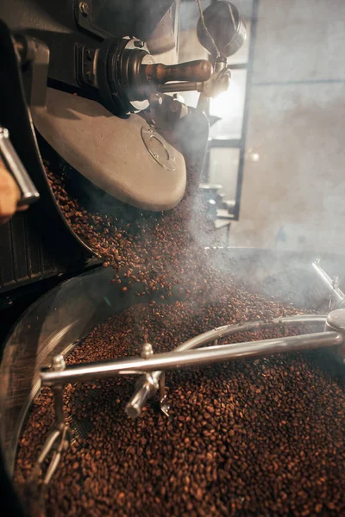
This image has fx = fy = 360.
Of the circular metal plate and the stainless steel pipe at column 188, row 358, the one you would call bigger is the stainless steel pipe.
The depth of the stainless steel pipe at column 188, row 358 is 0.389 m.
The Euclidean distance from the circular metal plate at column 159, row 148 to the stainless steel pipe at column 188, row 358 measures 0.389 m.
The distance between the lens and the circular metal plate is 0.634 m.
